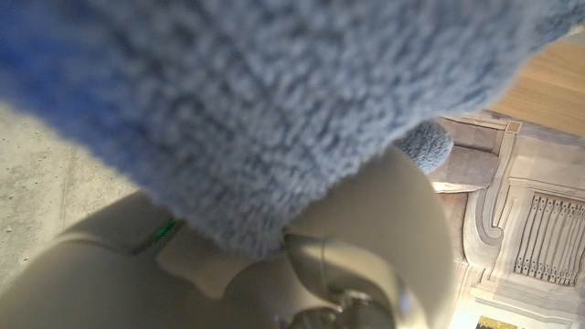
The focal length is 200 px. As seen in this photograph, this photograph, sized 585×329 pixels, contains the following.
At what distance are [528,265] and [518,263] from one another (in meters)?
0.020

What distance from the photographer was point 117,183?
0.488m

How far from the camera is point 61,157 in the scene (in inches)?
14.81

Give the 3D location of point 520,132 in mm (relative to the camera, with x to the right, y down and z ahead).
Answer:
(524, -76, 458)

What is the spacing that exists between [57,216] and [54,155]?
0.351ft

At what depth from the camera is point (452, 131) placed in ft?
1.547

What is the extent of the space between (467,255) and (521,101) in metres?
0.334

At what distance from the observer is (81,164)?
0.409m

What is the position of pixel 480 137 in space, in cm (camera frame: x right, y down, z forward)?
(44.3, -6.8, 46.8)

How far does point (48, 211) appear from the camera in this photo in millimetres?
371

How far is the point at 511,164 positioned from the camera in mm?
466

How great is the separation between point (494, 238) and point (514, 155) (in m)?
0.186

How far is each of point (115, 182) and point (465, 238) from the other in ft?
2.802

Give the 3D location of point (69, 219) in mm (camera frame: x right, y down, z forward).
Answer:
(-436, 93, 403)

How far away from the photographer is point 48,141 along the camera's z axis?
355 mm

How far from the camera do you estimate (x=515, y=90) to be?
34.7 cm

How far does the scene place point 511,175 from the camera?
0.468 meters
